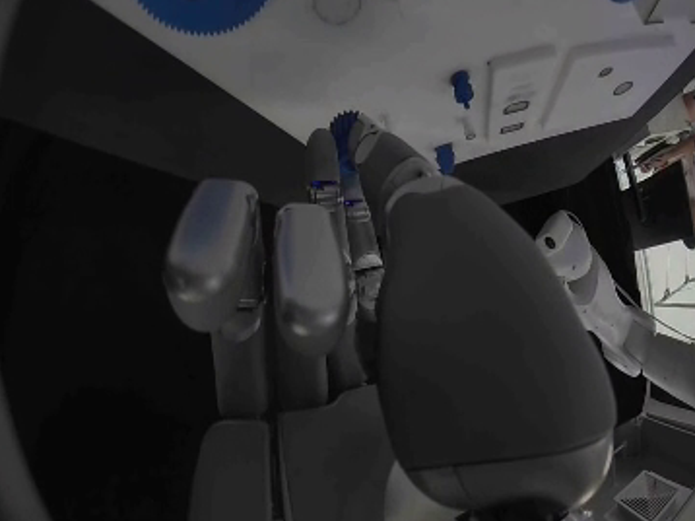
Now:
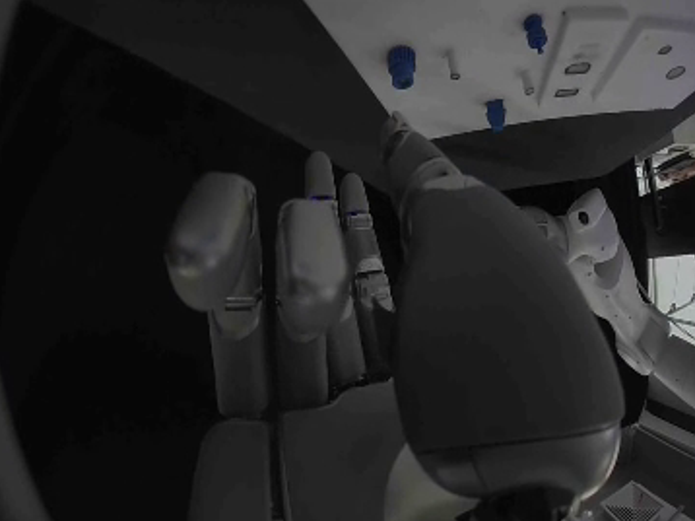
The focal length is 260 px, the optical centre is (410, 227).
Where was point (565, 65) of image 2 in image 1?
[503, 106]
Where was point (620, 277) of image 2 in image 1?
[597, 288]
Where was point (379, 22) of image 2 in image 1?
[314, 105]
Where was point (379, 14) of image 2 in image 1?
[312, 100]
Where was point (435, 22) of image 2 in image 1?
[365, 96]
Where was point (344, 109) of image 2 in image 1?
[303, 172]
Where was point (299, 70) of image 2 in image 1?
[255, 149]
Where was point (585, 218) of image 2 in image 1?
[551, 243]
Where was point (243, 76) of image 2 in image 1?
[207, 159]
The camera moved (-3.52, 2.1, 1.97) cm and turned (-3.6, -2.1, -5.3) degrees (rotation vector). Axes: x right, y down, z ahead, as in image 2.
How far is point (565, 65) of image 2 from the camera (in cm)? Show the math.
Match in image 1: (503, 106)
Lens distortion: too large to triangulate
Depth by eye ≈ 18.1 cm
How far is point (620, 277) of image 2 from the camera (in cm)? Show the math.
Match in image 1: (597, 288)
Lens distortion: too large to triangulate
Depth by eye ≈ 34.7 cm
